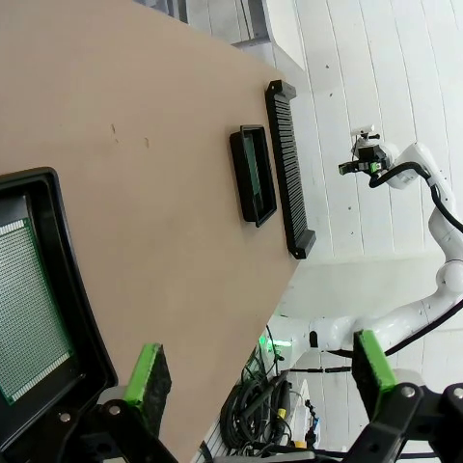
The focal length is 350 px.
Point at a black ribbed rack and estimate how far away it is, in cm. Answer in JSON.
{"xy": [300, 238], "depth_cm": 99.0}
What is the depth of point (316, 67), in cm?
189.8
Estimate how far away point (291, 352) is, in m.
1.093
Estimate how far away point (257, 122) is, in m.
0.762
